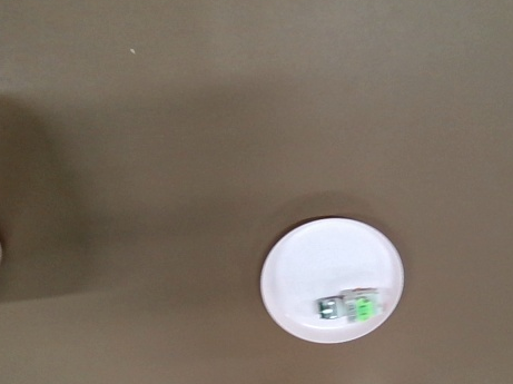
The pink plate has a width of nineteen centimetres.
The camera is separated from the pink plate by fifty-six centimetres.
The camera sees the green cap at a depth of fifty-seven centimetres.
